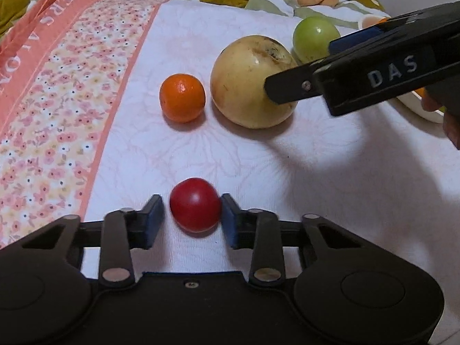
> To pick up the small round red fruit at [196, 207], how wide is it across, in inches? Just the number.
1.1
> Which one is more in the foreground, the large yellowish pear-like fruit at [243, 64] or the small round red fruit at [196, 207]?
small round red fruit
